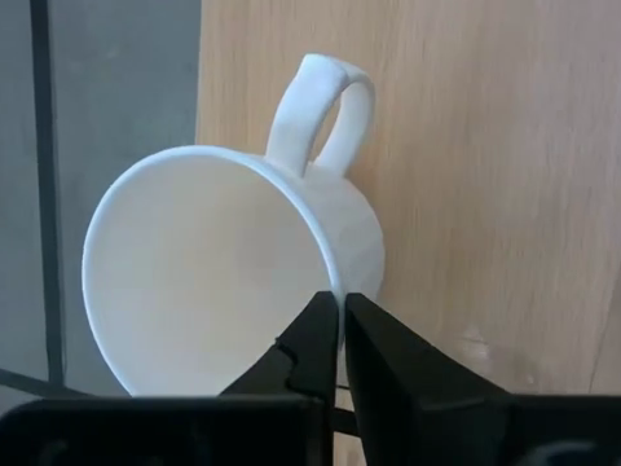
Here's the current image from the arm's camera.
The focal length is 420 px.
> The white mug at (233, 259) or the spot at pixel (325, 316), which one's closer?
the spot at pixel (325, 316)
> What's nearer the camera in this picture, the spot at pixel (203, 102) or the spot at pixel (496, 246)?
the spot at pixel (496, 246)
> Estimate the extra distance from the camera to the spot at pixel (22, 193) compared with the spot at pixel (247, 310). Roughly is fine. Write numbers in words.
one hundred five centimetres
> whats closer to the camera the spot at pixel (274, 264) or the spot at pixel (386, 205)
the spot at pixel (274, 264)
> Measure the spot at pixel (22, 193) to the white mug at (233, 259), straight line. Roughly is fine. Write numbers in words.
one hundred thirty-three centimetres
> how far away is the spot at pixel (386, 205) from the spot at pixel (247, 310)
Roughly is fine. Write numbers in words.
eight centimetres
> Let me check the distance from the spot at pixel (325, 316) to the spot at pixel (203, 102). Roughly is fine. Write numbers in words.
seventeen centimetres
